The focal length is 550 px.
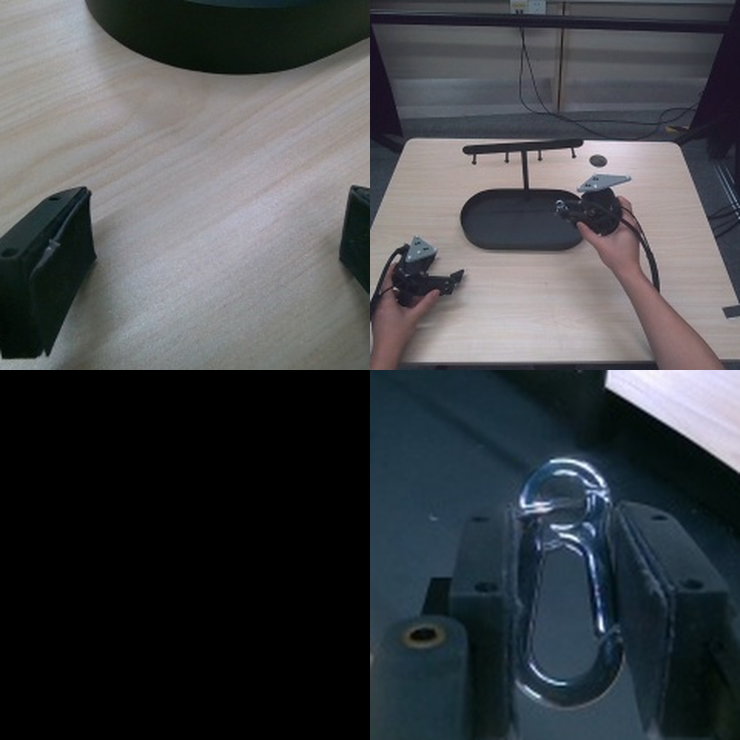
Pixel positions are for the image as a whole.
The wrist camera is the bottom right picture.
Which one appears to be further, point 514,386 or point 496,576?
point 514,386

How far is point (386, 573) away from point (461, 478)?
0.196ft

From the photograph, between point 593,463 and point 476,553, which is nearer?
point 476,553

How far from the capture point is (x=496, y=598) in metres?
0.074

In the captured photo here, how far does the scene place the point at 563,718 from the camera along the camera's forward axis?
7.90 inches

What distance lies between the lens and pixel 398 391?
0.293 meters

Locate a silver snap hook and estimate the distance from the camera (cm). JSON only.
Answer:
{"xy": [563, 593], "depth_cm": 22.7}

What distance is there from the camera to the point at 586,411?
0.839 feet

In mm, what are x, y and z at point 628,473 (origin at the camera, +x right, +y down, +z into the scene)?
(35, -39, 263)

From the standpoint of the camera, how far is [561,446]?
27.2 cm

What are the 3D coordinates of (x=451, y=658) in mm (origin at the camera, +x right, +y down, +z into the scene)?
(-13, 12, 66)

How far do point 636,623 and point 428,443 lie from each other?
211 millimetres

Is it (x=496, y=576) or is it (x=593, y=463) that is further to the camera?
(x=593, y=463)

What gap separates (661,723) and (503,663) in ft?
0.081

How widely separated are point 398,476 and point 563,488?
17.2 cm

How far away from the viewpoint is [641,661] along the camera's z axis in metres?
0.086

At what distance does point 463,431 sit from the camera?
0.905ft

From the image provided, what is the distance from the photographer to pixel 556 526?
0.334 feet
